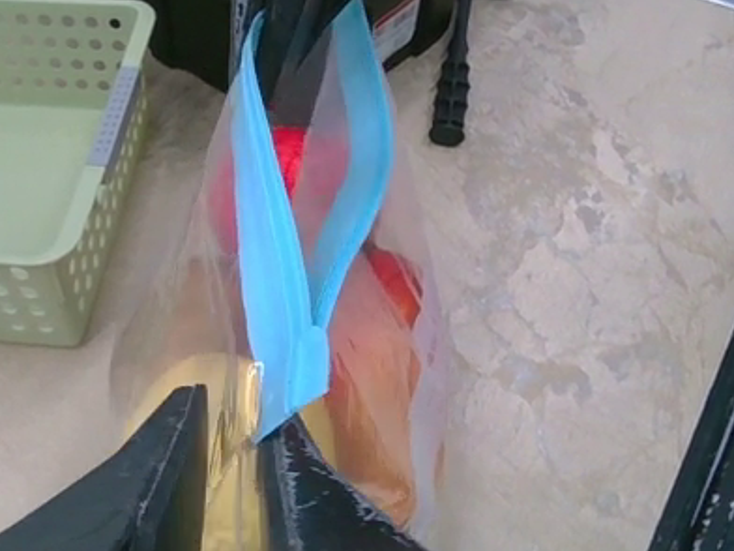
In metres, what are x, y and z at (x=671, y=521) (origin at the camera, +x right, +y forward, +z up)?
(0.139, 0.391, -0.114)

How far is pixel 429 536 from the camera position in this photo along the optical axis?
37.3 cm

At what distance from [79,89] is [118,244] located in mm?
128

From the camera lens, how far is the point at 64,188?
1.597ft

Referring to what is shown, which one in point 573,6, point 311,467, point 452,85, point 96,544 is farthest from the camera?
point 573,6

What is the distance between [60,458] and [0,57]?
0.277m

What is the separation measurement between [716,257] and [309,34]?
36.1 cm

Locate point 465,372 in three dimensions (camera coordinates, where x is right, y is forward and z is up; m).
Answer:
(0.050, 0.432, -0.050)

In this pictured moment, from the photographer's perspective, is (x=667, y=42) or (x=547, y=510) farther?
(x=667, y=42)

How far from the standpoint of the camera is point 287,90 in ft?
0.713

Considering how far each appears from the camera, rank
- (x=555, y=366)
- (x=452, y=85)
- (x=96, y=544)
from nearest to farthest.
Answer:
1. (x=96, y=544)
2. (x=555, y=366)
3. (x=452, y=85)

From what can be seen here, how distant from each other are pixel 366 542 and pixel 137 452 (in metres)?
0.040

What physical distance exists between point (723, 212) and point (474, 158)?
0.154 meters

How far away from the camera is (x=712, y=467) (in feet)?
1.347

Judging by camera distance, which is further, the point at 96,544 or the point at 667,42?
the point at 667,42

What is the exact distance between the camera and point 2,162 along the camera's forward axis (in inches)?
19.56

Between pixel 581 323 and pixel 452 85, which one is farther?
pixel 452 85

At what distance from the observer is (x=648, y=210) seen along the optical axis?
20.37 inches

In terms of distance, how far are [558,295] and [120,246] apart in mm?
254

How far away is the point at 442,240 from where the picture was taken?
48.9cm

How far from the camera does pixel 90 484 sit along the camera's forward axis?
0.310 ft

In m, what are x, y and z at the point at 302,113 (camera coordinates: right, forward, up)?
(-0.018, 0.220, 0.044)

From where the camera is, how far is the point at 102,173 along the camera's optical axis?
0.383m
